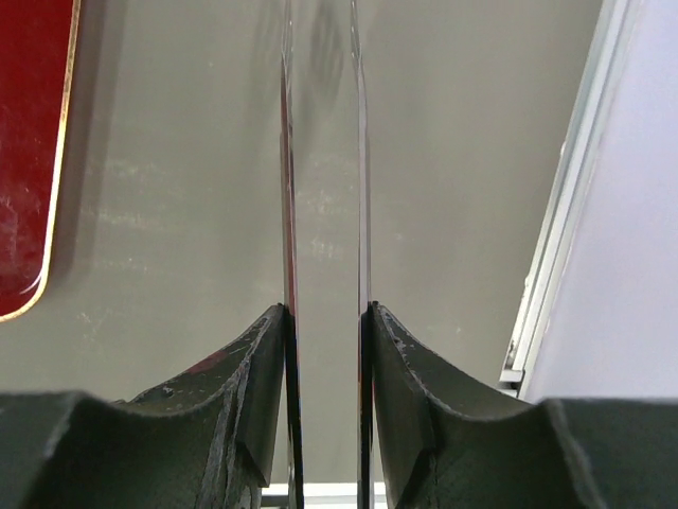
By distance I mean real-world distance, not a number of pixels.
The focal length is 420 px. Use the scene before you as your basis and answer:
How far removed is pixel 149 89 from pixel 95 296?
121 mm

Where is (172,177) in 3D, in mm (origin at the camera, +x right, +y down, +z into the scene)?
(-95, -46, 235)

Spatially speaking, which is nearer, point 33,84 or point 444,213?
point 33,84

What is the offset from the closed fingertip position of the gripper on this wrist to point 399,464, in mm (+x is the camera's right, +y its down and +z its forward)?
(16, 22, -65)

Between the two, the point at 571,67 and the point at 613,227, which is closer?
the point at 571,67

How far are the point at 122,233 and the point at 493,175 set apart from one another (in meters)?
0.236

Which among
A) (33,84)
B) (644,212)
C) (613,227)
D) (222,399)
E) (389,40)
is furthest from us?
(613,227)

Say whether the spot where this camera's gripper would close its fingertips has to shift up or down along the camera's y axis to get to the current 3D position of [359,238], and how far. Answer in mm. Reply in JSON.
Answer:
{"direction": "up", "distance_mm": 33}

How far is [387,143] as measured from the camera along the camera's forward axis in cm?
25.9

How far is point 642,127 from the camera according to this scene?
0.293 metres

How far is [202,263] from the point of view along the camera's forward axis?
250 mm

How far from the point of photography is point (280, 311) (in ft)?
0.438

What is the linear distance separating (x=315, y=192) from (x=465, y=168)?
10.2cm

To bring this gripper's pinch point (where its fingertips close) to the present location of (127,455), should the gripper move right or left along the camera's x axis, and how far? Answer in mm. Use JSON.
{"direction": "left", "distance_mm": 16}

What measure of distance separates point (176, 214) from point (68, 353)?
10.6 cm

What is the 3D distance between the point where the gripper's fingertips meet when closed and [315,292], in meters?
0.122

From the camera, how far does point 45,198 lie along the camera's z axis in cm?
22.0

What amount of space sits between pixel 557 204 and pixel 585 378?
14.1cm

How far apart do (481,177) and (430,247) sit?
0.190 feet

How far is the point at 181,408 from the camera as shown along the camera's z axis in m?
0.061

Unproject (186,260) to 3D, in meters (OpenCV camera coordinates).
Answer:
(-0.091, 0.001, 0.247)

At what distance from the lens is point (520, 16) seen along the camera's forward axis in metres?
0.259

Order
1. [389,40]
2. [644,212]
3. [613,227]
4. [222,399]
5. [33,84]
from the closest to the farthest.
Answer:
[222,399], [33,84], [389,40], [644,212], [613,227]

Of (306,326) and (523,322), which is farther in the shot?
(523,322)

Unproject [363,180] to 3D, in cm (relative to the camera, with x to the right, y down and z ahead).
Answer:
(1.6, -4.8, 26.1)

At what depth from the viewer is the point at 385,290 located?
28.1cm

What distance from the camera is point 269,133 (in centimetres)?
24.1
